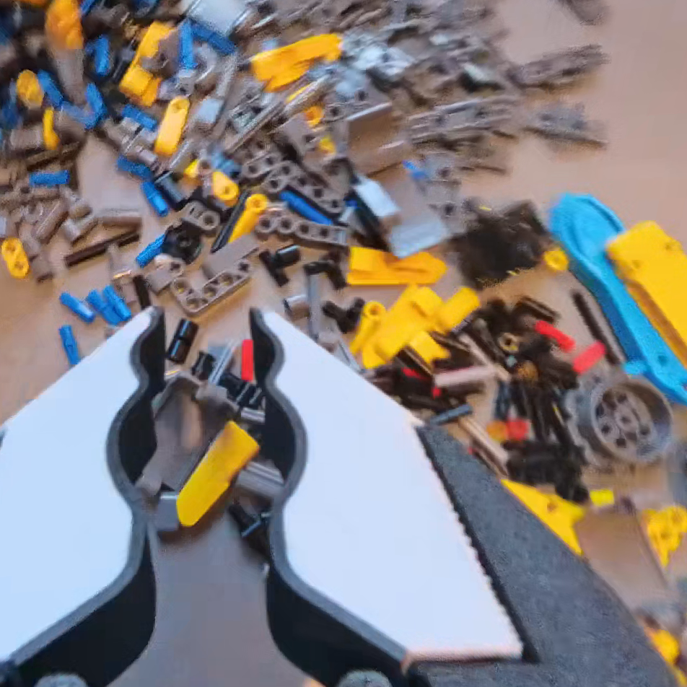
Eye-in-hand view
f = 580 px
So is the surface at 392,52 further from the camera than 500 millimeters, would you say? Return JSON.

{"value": false}

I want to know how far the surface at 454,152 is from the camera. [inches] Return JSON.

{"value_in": 10}

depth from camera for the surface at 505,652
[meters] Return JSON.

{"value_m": 0.07}

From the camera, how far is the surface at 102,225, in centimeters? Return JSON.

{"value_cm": 22}

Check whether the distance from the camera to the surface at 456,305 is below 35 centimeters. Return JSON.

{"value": true}

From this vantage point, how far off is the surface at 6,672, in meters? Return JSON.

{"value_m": 0.05}

